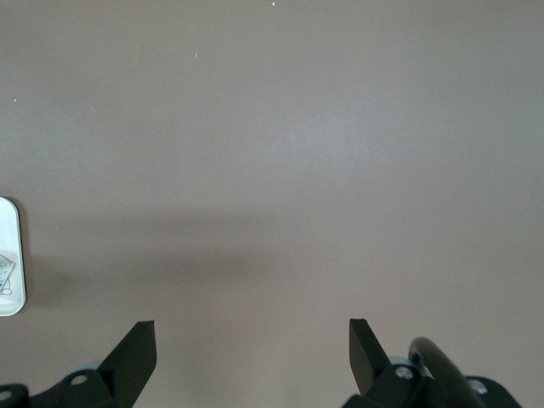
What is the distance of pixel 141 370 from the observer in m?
0.133

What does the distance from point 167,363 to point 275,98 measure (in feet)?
1.742

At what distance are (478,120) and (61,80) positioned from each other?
0.733 meters

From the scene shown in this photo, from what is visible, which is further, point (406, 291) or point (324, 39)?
point (406, 291)

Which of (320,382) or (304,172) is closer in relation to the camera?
(304,172)

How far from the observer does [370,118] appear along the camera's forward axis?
573mm

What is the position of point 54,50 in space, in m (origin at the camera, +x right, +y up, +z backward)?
(-0.378, 0.267, -0.561)

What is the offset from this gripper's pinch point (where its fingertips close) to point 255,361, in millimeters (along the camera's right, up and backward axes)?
(-24, -237, -458)

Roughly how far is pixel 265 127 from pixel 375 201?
0.771 feet

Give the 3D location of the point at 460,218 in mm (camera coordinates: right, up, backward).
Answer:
(337, -23, -592)

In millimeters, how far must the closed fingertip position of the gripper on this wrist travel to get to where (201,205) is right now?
446

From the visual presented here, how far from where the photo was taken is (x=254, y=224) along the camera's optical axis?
1.947 feet

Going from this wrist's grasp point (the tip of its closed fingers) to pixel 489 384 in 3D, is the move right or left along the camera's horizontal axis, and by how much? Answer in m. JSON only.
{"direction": "right", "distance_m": 0.073}

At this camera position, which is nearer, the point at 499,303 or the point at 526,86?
the point at 526,86

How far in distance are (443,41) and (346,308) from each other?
502 mm

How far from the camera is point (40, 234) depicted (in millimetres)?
596

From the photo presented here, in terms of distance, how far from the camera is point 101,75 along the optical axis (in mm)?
566

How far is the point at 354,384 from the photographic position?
626mm

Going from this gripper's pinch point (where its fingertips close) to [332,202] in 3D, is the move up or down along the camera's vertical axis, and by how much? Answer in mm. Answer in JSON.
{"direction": "up", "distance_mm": 64}

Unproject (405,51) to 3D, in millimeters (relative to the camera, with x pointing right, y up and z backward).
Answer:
(227, 265, -561)

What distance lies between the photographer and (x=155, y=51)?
1.842 ft

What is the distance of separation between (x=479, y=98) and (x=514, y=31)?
4.76 inches

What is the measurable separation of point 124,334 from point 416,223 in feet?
1.905

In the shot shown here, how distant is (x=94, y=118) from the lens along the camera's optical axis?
57.4 centimetres

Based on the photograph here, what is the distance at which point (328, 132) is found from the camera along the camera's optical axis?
0.576m
